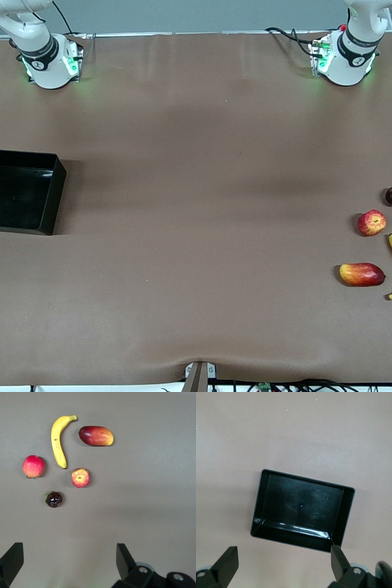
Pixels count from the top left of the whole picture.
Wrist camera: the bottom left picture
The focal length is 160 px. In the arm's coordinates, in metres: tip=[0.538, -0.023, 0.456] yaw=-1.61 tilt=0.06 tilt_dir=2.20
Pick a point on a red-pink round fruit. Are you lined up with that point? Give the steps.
Red-pink round fruit: pixel (33, 466)
Spot straight below the gripper: (82, 492)
Gap right in the picture ≈ -0.165 m
Gap up in the picture ≈ 0.106 m
Picture right, in the arm's axes = (cos(yaw), sin(yaw)) = (cos(-1.61), sin(-1.61)) = (-0.039, -0.999)
Picture up, in the arm's axes = (-sin(yaw), cos(yaw)) = (0.999, -0.039)
Move = gap right × picture right + gap up × picture up = -0.165 × (-0.039, -0.999) + 0.106 × (0.999, -0.039) = (0.112, 0.161) m
Goal = tip + move = (0.538, -0.023) + (0.112, 0.161) = (0.650, 0.138) m
Distance to move = √(0.112² + 0.161²) = 0.196 m
Lined up (within 0.02 m)? 0.196 ≥ 0.02, so no
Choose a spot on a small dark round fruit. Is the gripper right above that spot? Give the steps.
Small dark round fruit: pixel (54, 499)
Spot straight below the gripper: (82, 492)
Gap right in the picture ≈ -0.102 m
Gap up in the picture ≈ -0.017 m
Picture right, in the arm's axes = (cos(yaw), sin(yaw)) = (cos(-1.61), sin(-1.61)) = (-0.039, -0.999)
Picture up, in the arm's axes = (-sin(yaw), cos(yaw)) = (0.999, -0.039)
Move = gap right × picture right + gap up × picture up = -0.102 × (-0.039, -0.999) + (-0.017) × (0.999, -0.039) = (-0.013, 0.103) m
Goal = tip + move = (0.538, -0.023) + (-0.013, 0.103) = (0.525, 0.080) m
Distance to move = √((-0.013)² + 0.103²) = 0.104 m
Lined up (within 0.02 m)? 0.104 ≥ 0.02, so no
